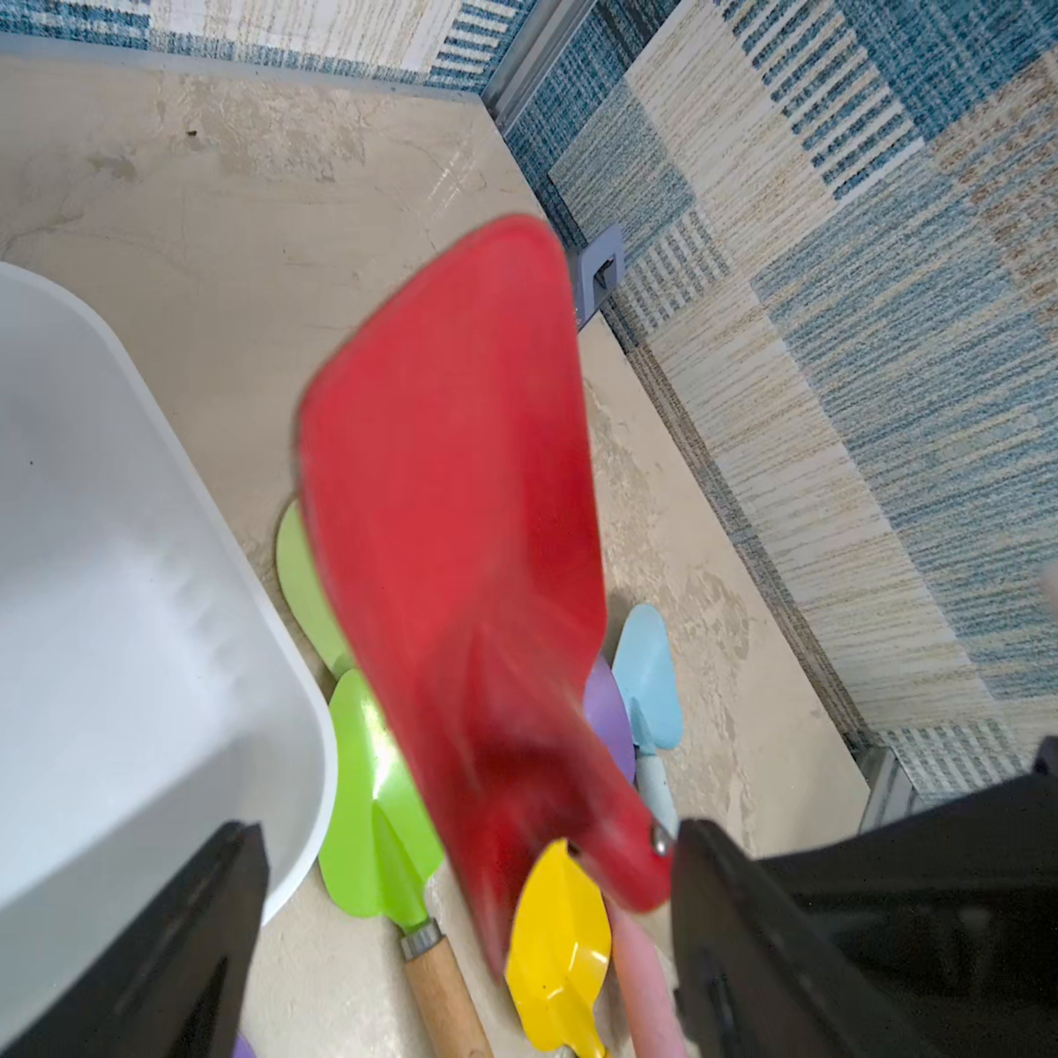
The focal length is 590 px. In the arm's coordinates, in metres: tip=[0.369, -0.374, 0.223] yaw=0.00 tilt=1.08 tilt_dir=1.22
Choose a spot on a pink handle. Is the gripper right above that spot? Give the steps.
Pink handle: at (651, 1008)
Where the gripper would land: (209, 858)
Gap right in the image ≈ 0.230 m
Gap up in the image ≈ -0.064 m
Image right, in the arm's axes = (cos(yaw), sin(yaw)) = (cos(0.00), sin(0.00)) = (1.000, 0.000)
Image up, in the arm's axes = (-sin(yaw), cos(yaw)) = (0.000, 1.000)
Move = gap right × image right + gap up × image up = 0.230 × (1.000, 0.000) + (-0.064) × (0.000, 1.000) = (0.230, -0.064) m
Goal = tip + move = (0.369, -0.374) + (0.230, -0.064) = (0.599, -0.438) m
Distance to move = √(0.230² + (-0.064)²) = 0.239 m
Lined up (within 0.02 m)? 0.239 ≥ 0.02, so no
